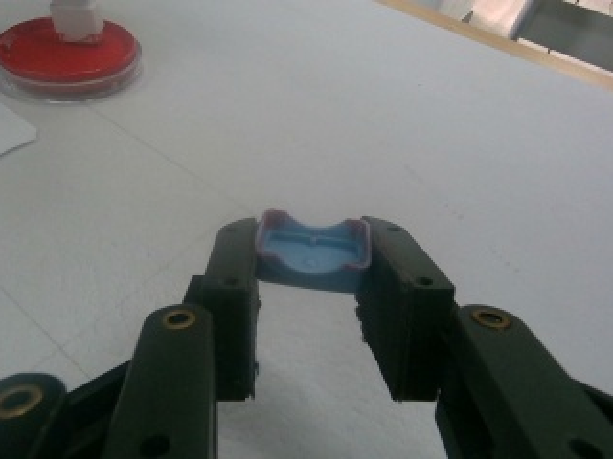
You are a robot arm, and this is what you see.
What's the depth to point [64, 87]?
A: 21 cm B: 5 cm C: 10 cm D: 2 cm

A

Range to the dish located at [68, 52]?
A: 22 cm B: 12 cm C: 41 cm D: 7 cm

A

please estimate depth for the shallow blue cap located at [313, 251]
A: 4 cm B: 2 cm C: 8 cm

C

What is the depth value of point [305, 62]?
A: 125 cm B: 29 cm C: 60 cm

B

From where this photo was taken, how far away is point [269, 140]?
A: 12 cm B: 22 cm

B

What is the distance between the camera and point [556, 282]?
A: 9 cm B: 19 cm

B

